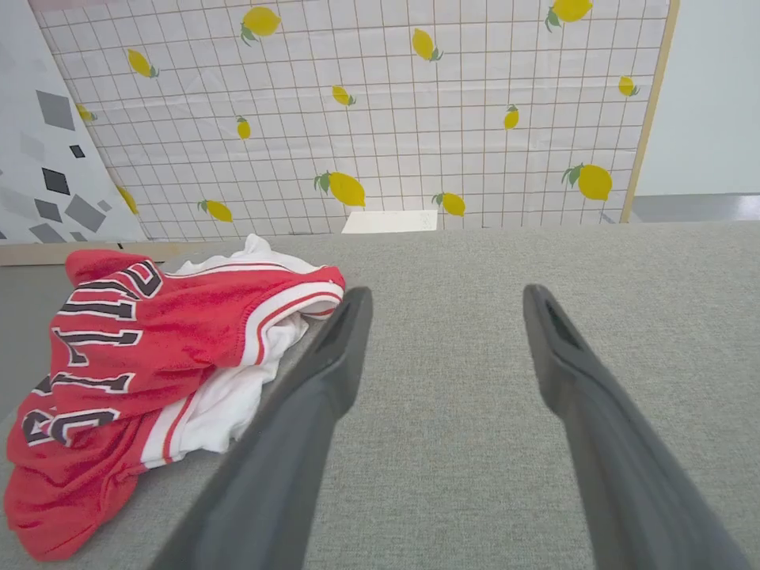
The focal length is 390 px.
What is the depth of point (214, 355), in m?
0.226
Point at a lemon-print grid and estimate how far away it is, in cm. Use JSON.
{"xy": [421, 143], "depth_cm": 85.7}
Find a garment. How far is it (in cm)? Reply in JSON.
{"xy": [171, 341], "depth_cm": 22.0}
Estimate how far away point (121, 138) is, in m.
0.858
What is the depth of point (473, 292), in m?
0.329
